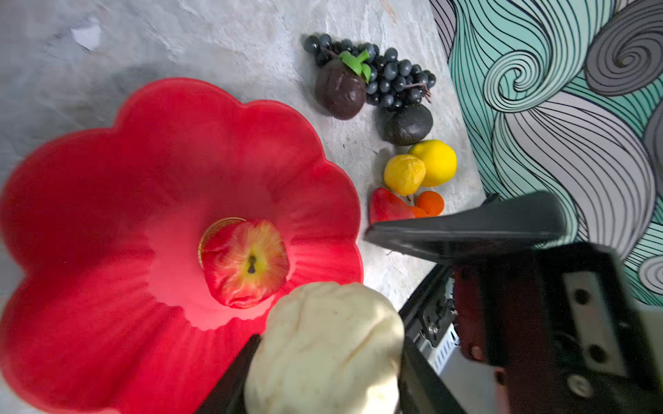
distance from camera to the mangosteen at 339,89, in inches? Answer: The depth is 10.0 inches.
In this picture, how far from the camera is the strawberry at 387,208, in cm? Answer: Close to 30.7 centimeters.
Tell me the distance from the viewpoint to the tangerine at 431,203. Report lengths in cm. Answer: Around 36.9 centimeters.
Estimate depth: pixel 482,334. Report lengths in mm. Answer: Roughly 123 millimeters.
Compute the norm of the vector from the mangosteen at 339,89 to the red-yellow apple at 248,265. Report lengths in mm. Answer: Roughly 196 millimeters.
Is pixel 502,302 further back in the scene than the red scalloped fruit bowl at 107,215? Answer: No
